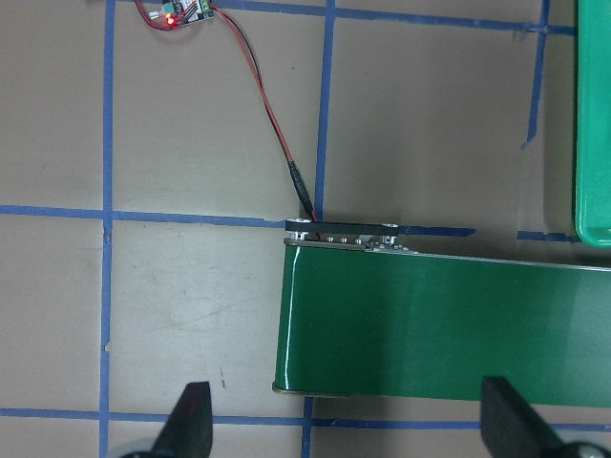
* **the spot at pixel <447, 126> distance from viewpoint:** 511 mm.
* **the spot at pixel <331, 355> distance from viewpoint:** 450 mm.
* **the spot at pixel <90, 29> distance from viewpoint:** 482 mm.
